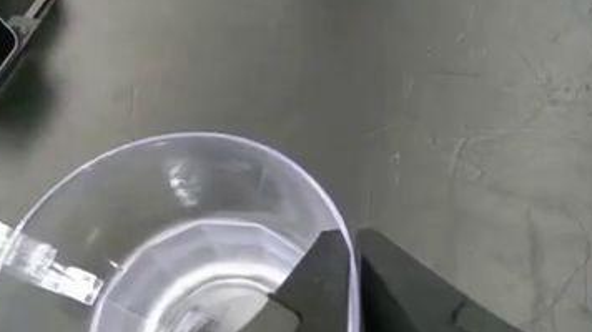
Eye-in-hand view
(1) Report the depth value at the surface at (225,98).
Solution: 0.229 m
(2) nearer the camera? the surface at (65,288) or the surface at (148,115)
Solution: the surface at (65,288)
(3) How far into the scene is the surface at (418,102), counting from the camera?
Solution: 0.212 m
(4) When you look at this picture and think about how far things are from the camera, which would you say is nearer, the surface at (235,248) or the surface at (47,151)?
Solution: the surface at (235,248)
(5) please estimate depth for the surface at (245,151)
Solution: 0.133 m
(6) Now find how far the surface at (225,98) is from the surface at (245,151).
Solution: 0.101 m
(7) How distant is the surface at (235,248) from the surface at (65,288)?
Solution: 0.043 m
